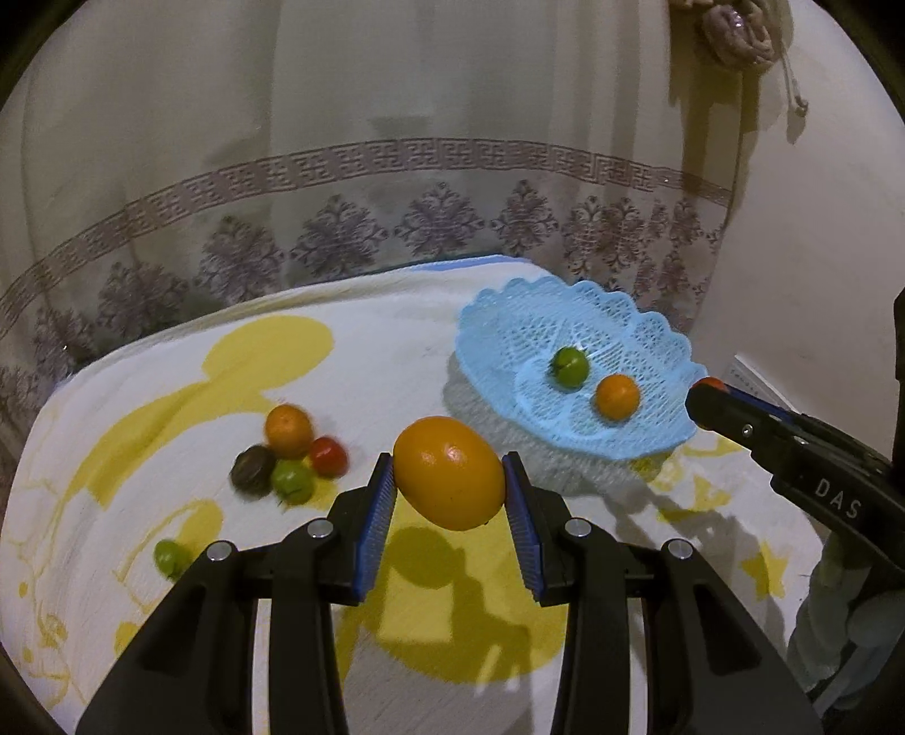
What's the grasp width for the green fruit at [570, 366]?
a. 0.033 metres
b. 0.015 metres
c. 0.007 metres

a

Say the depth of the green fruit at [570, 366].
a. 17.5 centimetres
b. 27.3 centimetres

b

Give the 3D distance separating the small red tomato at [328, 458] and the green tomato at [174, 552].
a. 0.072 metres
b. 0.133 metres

b

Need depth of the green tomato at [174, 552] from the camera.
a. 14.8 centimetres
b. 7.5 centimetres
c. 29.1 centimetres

a

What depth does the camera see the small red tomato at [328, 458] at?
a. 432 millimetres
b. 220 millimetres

b

